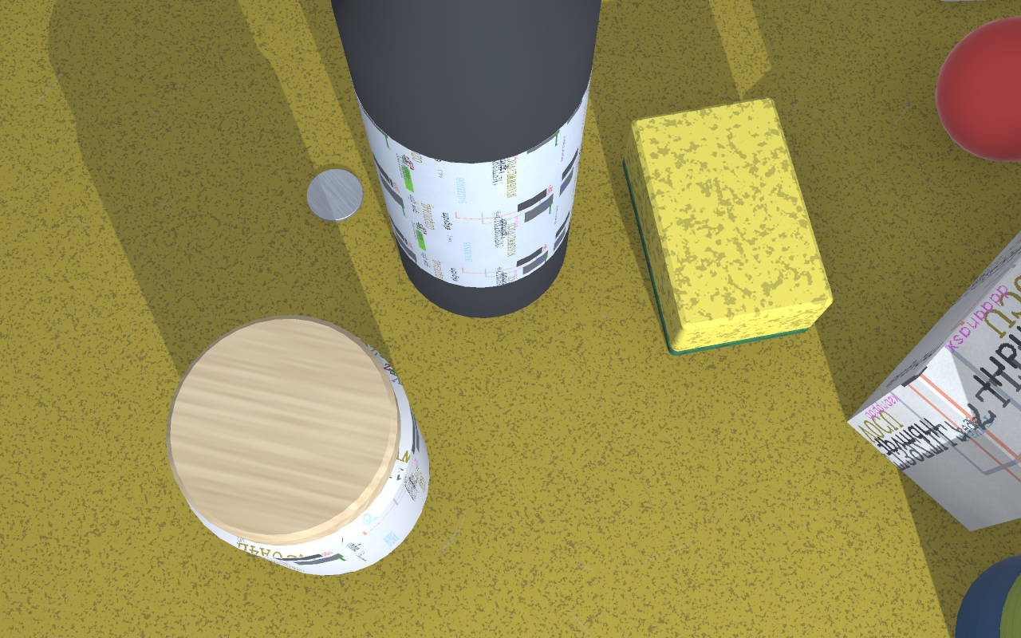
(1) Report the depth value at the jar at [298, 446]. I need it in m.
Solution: about 0.329 m
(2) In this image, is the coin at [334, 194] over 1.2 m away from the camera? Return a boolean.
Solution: false
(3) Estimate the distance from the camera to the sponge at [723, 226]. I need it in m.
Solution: about 0.423 m
